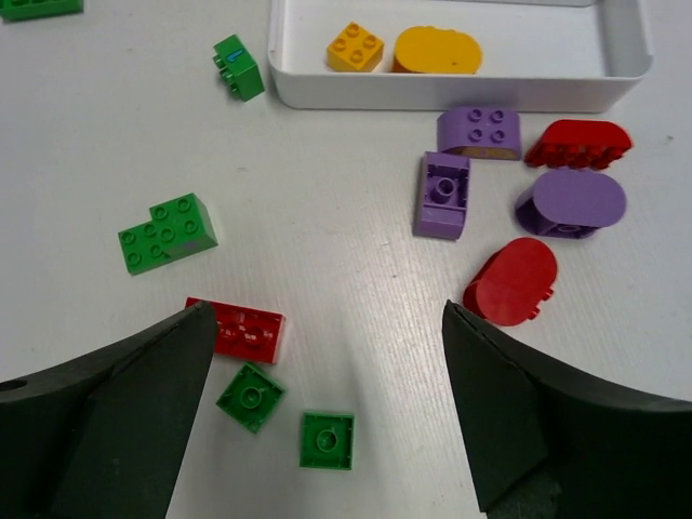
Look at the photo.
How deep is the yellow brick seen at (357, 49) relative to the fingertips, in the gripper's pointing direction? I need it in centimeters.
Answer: 24cm.
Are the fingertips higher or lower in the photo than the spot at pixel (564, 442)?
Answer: Higher.
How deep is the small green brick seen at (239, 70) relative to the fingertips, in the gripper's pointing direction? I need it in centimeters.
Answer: 22cm.
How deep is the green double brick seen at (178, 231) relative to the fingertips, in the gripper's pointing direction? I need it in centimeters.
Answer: 11cm.
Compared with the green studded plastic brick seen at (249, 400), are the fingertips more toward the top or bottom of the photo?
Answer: Top.
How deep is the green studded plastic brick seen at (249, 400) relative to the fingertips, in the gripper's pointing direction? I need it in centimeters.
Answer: 2cm.
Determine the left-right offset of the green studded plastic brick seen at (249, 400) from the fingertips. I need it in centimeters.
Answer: Left: 5cm.
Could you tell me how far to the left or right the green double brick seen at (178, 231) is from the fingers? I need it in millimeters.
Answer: Left: 105mm.
